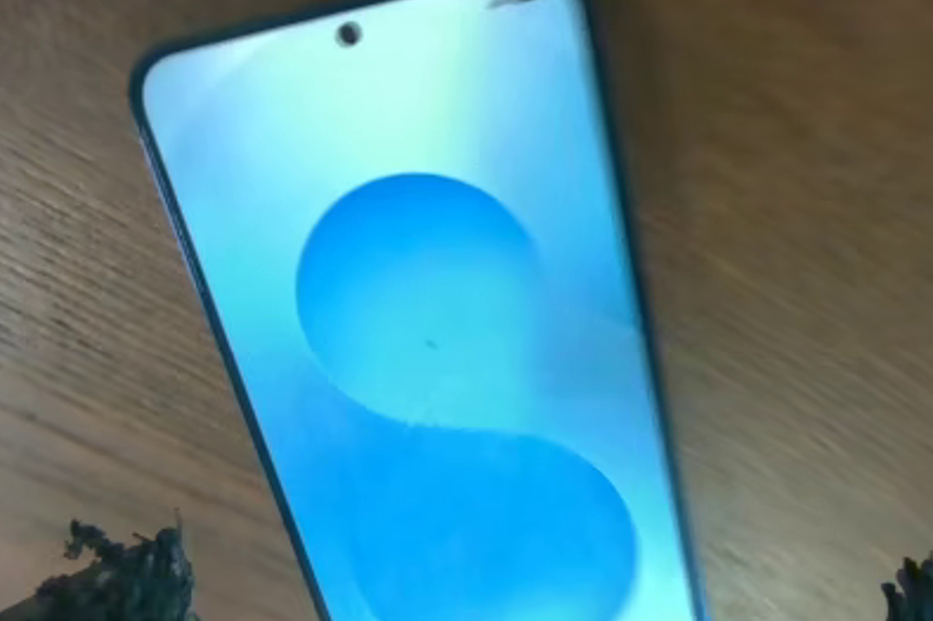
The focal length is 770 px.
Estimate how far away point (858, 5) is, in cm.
13.1
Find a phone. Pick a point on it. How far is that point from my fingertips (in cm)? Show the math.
Where the fingertips would meet: at (549, 596), depth ≈ 9.5 cm
Phone: at (379, 135), depth ≈ 12.8 cm
Forward = object depth - fingertip depth = 12.8 - 9.5 = 3.3 cm
Right of the fingertips ≈ -2.9 cm
Down from the fingertips ≈ -6.5 cm
Total distance = sqrt(forward^2 + right^2 + down^2) = sqrt(3.3^2 + (-2.9)^2 + (-6.5)^2) = 7.8 cm
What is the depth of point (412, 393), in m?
0.141
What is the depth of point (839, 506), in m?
0.160
